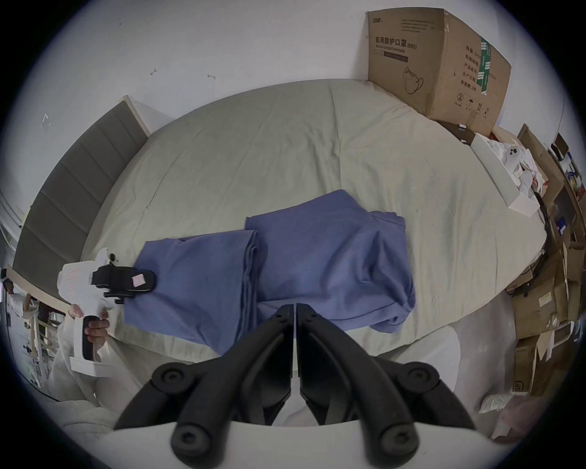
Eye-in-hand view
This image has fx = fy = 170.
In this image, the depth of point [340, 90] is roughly 23 inches.
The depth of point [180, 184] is 14 inches.
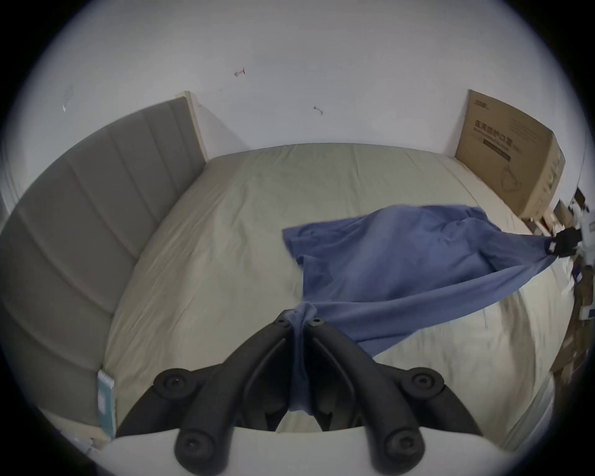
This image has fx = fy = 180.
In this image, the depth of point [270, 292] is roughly 11 inches.
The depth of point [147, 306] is 10 inches.
